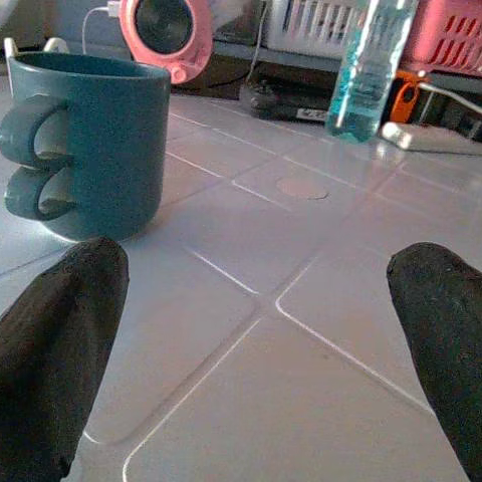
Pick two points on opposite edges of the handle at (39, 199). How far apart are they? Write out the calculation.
Physical span ≈ 2.2 cm
Opposite edges: (37, 219), (44, 171)
Span in the image = sqrt((44 - 37)^2 + (219 - 171)^2) = 49 px
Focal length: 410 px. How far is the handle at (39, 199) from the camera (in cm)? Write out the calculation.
Depth = focal length * physical span / span in the image = 410 * 2.2 / 49 = 18.4 cm
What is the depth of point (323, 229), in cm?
29.0
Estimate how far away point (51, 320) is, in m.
0.066
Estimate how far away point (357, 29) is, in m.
0.478
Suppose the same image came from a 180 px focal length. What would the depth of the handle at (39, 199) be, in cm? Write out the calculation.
Depth = focal length * physical span / span in the image = 180 * 2.2 / 49 = 8.1 cm
